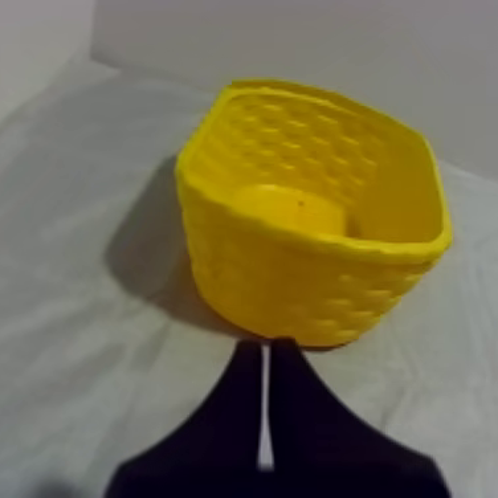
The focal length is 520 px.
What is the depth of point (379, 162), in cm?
48.6
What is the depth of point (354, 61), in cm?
63.3
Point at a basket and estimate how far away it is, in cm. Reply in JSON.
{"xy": [325, 211], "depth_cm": 51.4}
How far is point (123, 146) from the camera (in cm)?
53.9
